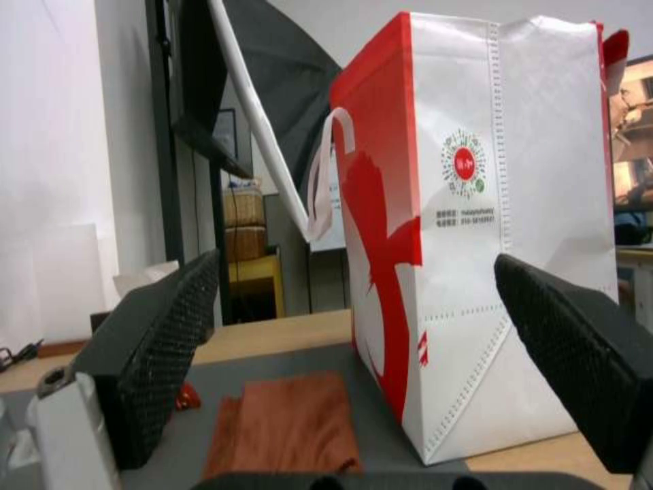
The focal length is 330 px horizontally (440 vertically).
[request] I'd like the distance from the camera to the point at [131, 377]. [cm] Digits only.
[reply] 7.3
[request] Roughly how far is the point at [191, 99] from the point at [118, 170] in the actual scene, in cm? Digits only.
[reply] 23.6
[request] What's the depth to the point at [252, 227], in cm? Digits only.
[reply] 241.2
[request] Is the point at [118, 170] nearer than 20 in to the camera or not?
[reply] No
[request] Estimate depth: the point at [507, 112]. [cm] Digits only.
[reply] 29.7
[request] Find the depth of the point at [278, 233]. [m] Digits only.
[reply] 2.724
